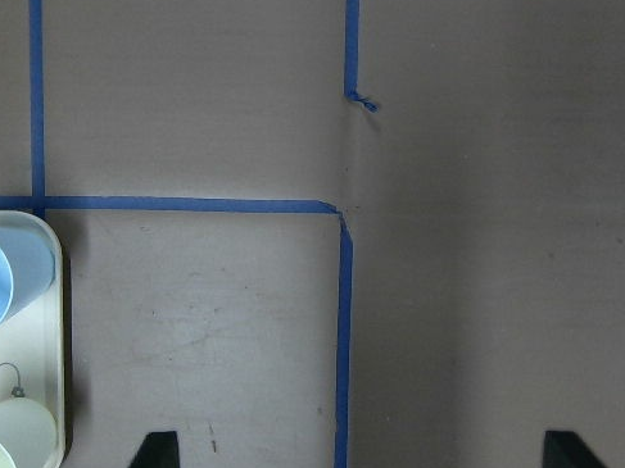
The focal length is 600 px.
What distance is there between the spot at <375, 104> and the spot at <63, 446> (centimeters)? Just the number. 36.3
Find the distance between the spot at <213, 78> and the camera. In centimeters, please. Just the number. 45.3
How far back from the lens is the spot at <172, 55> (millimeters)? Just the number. 452
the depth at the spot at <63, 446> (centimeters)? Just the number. 47.4
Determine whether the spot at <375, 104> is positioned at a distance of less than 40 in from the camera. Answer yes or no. yes
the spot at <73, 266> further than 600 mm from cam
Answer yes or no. no
